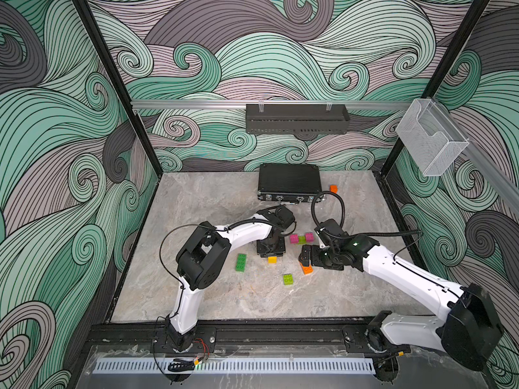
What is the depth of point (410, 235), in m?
1.049
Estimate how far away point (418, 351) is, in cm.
72.6
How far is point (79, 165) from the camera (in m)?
0.730
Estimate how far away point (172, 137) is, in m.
1.118
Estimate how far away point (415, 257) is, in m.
0.962
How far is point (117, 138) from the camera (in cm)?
92.2
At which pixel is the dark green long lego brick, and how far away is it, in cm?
(241, 260), 91.1 cm
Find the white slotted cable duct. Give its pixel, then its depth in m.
(295, 365), 0.711 m
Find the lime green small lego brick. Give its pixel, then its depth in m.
(287, 279), 0.863 m
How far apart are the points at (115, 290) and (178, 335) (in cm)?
43.3
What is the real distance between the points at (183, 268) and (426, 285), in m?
0.506
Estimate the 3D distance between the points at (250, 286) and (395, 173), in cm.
89.4
